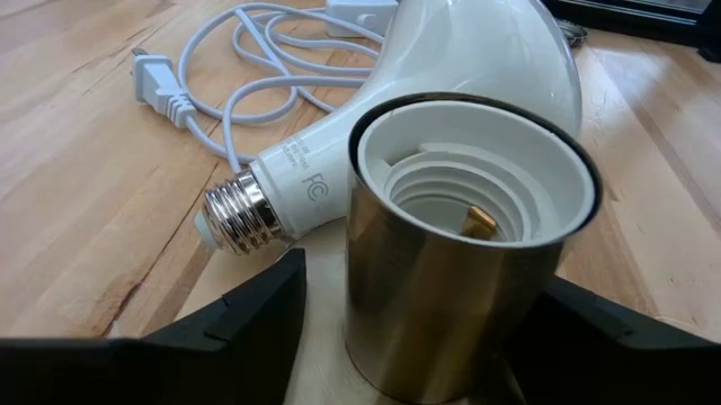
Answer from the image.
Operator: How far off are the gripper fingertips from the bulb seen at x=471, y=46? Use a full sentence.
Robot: From the fingertips, the distance to the bulb seen at x=471, y=46 comes to 74 millimetres.
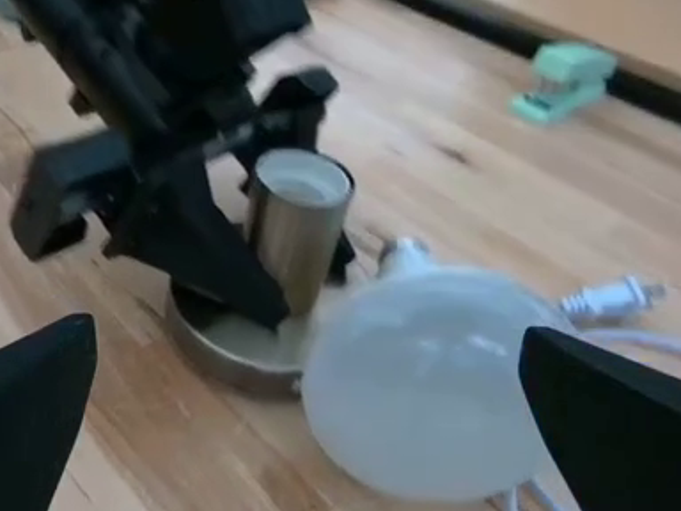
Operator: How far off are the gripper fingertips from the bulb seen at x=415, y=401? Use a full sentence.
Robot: From the fingertips, the distance to the bulb seen at x=415, y=401 comes to 101 millimetres.
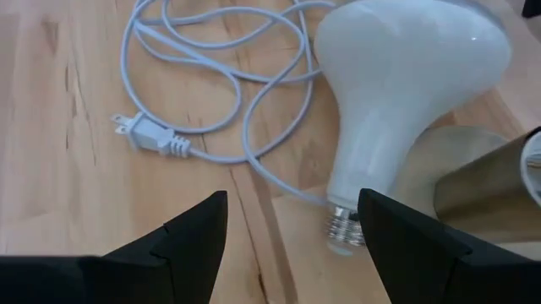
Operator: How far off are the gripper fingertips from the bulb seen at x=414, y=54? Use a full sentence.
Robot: From the fingertips, the distance to the bulb seen at x=414, y=54 comes to 82 millimetres.
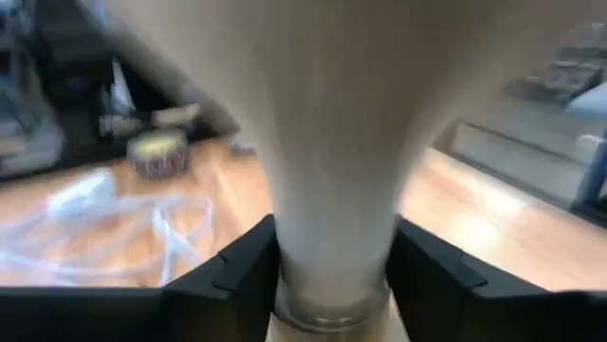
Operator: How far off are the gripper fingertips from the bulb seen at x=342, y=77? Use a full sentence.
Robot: From the fingertips, the distance to the bulb seen at x=342, y=77 comes to 69 millimetres.
